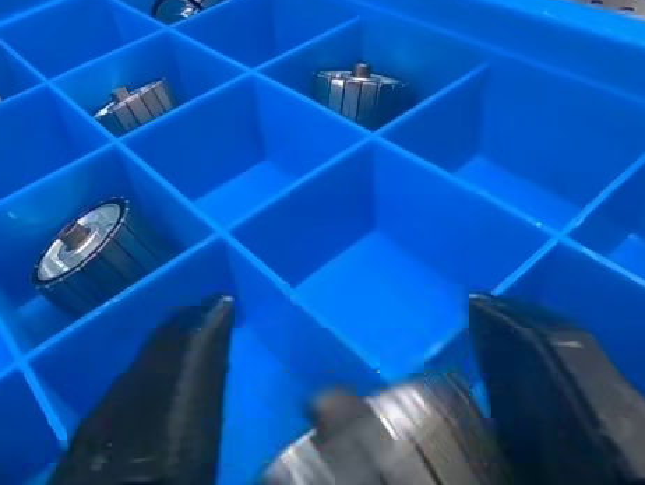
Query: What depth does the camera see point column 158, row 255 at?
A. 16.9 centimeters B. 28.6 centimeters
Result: A
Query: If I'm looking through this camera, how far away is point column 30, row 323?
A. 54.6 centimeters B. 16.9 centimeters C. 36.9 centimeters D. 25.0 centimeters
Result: B
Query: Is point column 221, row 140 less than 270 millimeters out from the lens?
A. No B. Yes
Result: B
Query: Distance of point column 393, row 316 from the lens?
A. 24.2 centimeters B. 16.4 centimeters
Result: B
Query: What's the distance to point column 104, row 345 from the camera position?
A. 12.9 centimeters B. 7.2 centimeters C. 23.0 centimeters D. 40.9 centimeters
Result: A
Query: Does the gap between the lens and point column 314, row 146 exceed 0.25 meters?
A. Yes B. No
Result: B
